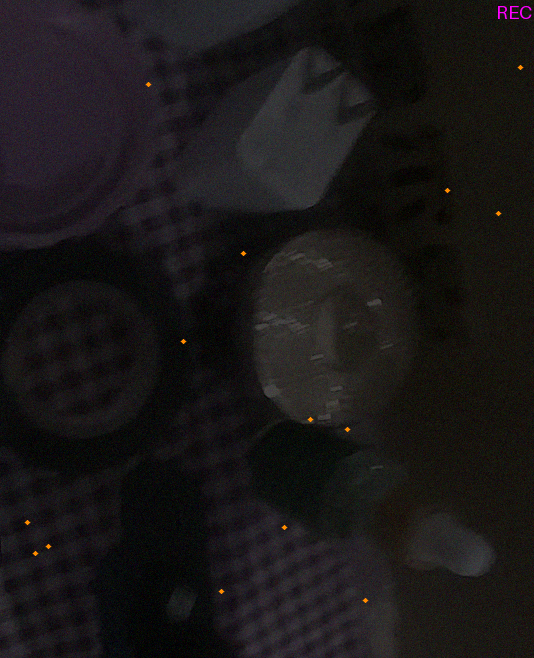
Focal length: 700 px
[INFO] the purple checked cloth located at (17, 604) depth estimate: 194 millimeters
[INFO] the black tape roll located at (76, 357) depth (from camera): 198 millimeters
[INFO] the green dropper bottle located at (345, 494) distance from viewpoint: 187 millimeters
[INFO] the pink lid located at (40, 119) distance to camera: 188 millimeters
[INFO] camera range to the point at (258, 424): 229 millimeters
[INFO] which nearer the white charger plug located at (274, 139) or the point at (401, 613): the white charger plug located at (274, 139)
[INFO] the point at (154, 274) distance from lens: 200 millimeters
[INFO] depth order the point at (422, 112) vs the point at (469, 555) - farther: the point at (422, 112)
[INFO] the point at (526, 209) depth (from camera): 167 millimeters
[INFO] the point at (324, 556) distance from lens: 249 millimeters
